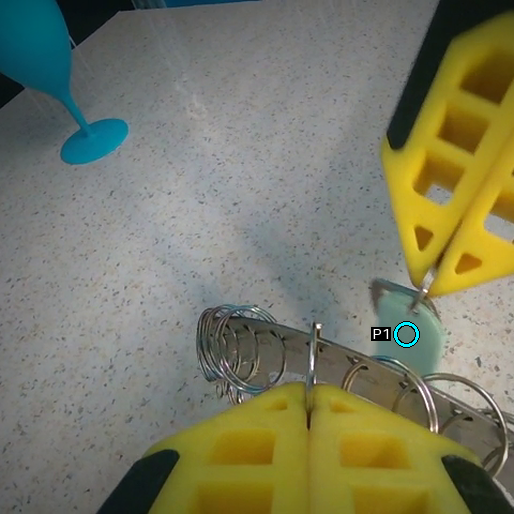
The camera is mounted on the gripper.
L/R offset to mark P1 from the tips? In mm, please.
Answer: right: 27
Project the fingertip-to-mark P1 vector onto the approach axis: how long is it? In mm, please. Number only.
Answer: 27
